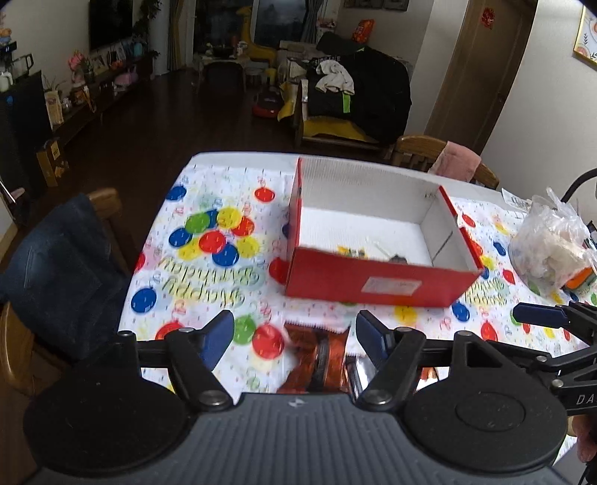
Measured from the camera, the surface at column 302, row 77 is 196 centimetres away.
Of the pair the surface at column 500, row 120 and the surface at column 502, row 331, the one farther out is the surface at column 500, row 120.
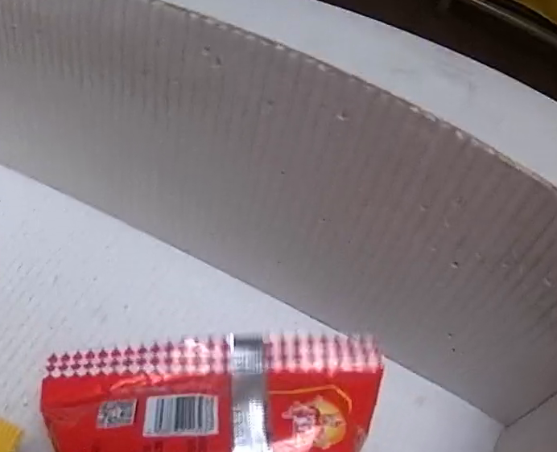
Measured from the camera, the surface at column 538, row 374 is 19 centimetres away.
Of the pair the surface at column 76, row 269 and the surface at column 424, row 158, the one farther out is the surface at column 76, row 269.
